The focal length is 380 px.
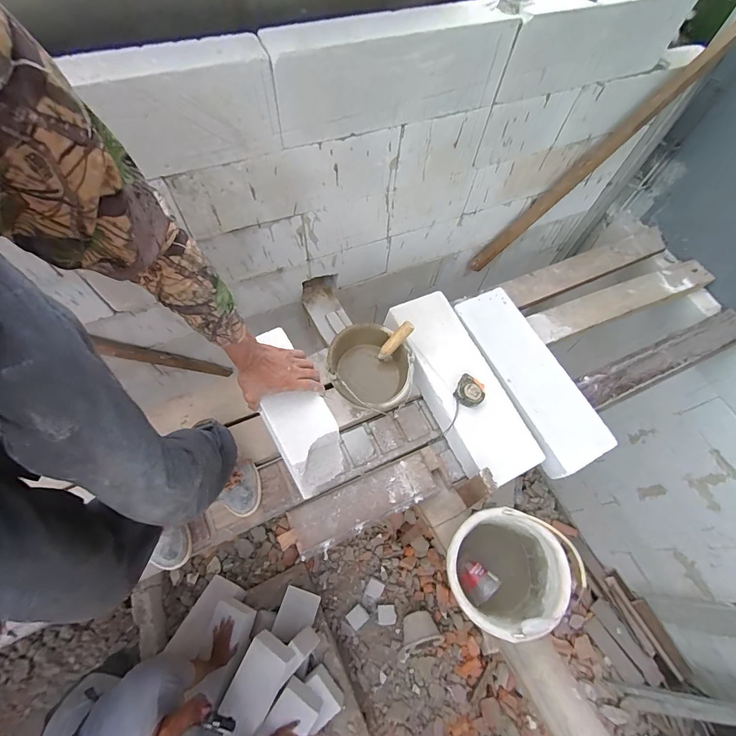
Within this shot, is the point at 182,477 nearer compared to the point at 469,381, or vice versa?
the point at 182,477

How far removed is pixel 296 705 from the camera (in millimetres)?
2046

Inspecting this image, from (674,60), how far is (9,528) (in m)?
2.089

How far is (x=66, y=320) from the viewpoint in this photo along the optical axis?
50.2 centimetres

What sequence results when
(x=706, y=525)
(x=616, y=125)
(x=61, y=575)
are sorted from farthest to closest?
(x=706, y=525)
(x=616, y=125)
(x=61, y=575)

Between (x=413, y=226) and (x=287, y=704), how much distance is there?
244.0 centimetres

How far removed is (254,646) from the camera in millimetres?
1932

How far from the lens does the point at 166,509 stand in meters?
0.557

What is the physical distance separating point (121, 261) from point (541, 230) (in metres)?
1.862

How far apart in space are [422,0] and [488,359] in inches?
36.41

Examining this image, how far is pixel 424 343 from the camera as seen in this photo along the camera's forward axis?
1176mm

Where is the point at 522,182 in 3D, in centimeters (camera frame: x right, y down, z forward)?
(57.3, -68.8, 141.2)

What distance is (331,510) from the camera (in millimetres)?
1067

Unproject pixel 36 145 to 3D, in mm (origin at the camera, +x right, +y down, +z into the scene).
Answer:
(-167, -112, 195)

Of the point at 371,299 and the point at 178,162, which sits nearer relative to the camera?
the point at 178,162

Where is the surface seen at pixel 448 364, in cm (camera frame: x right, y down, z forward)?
(24.6, -1.2, 116.3)

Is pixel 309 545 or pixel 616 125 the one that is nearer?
pixel 309 545

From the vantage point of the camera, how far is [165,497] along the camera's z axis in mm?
554

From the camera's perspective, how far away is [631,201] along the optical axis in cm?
180.3

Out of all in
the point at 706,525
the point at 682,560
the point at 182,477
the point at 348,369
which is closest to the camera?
the point at 182,477

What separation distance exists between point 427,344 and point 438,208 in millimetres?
539

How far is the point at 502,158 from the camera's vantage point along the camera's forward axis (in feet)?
4.184

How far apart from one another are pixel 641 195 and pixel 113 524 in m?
2.273
